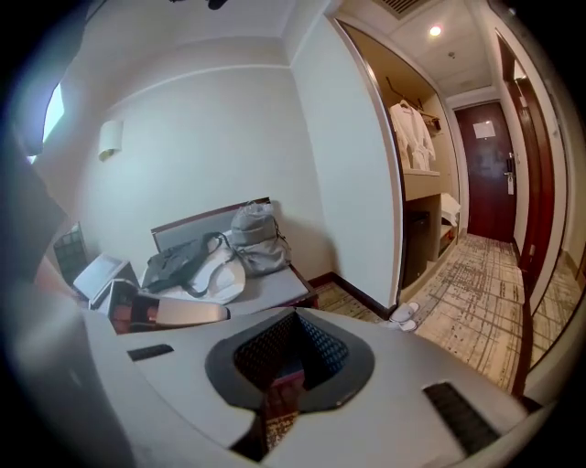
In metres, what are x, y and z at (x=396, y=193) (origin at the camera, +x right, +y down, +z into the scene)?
(0.497, -0.216, 0.560)

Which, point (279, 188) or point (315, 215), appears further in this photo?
point (315, 215)

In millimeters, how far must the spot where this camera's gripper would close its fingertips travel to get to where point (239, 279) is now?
553

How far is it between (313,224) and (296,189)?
32.5 cm

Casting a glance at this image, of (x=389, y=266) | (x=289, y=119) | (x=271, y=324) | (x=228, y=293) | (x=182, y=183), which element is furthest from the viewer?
(x=289, y=119)

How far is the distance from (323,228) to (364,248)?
0.45 m

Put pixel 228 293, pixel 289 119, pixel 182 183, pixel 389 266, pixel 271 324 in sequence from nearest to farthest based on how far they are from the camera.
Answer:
1. pixel 271 324
2. pixel 228 293
3. pixel 389 266
4. pixel 182 183
5. pixel 289 119

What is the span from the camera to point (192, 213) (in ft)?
2.74

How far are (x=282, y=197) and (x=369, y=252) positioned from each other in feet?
2.39

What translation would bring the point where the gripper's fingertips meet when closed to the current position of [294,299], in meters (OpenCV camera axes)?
(0.011, 0.199, 0.437)

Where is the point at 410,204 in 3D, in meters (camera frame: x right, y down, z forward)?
(0.662, -0.192, 0.636)

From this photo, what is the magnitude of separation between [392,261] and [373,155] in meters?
0.57

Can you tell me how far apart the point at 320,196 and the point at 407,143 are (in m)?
1.15

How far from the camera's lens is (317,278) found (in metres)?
1.29

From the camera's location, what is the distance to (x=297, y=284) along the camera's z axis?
622 millimetres

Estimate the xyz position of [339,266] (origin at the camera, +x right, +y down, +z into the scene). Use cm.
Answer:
(41.0, 25.3, 119.4)

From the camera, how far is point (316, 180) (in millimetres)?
1102

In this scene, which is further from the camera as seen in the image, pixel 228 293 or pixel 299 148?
pixel 299 148

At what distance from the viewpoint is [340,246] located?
1.10 metres

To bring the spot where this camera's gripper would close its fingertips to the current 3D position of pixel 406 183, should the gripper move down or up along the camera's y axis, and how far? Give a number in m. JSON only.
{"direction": "up", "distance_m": 0.346}

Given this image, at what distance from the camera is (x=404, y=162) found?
61.9 cm

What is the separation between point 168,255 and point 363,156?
50.07 inches

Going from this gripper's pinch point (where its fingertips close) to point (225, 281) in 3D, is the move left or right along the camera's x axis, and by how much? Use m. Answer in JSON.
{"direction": "left", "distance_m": 0.288}

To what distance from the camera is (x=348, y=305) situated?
0.98 metres

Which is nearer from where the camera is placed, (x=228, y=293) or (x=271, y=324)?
(x=271, y=324)

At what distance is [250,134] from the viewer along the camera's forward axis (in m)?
0.86

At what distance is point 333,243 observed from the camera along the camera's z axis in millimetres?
1182
